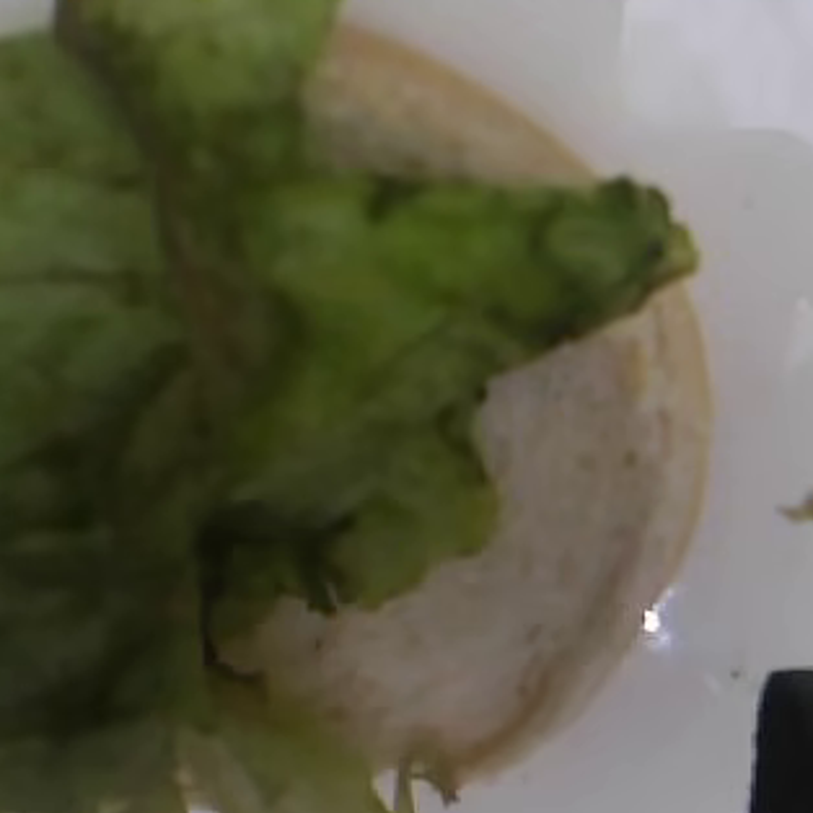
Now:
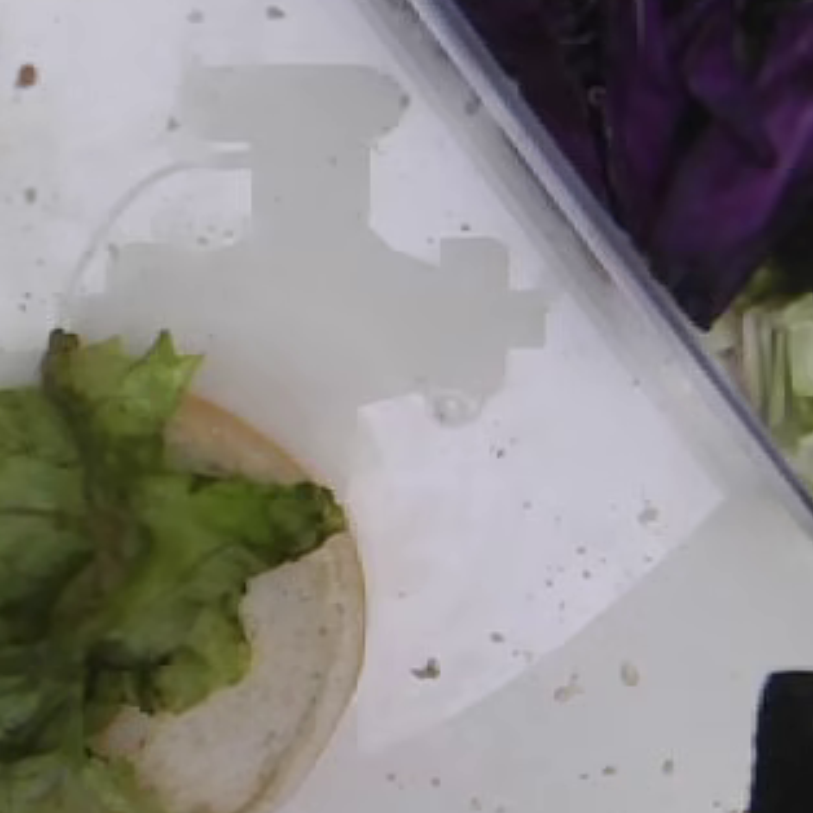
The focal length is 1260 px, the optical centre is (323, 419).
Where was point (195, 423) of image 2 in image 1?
[367, 80]
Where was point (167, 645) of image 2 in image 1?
[344, 500]
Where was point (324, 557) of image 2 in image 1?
[638, 329]
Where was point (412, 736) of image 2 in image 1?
[777, 613]
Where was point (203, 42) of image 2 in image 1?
out of view
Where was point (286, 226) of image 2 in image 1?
out of view
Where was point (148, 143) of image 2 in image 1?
out of view
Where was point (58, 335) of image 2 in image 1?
out of view
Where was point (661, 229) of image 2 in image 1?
out of view
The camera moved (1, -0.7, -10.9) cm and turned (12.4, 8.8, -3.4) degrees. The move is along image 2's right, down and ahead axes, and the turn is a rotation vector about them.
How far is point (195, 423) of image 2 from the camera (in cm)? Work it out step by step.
In image 1: (367, 80)
Lens distortion: small
Without the rotation = (367, 80) rotated by (-12.4, -8.8, 3.4) degrees = (185, 357)
Parallax in y = 357 - 423 = -66 px
Pixels from centre = 357 - 419 = -62 px
Depth = (focal length × move down - pixels from centre × move ahead) / parallax = (1260 × (-0.7) - (-62) × (-10.9)) / (-66) = (-882 - 675.8) / (-66) = -1557.8 / (-66) = 23.6 cm
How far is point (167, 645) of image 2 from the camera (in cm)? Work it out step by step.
In image 1: (344, 500)
Lens distortion: small
Without the rotation = (344, 500) rotated by (-12.4, -8.8, 3.4) degrees = (132, 780)
Parallax in y = 780 - 645 = 135 px
Pixels from centre = 780 - 419 = 361 px
Depth = (focal length × move down - pixels from centre × move ahead) / parallax = (1260 × (-0.7) - 361 × (-10.9)) / 135 = (-882 - (-3934.9)) / 135 = 3052.9 / 135 = 22.6 cm
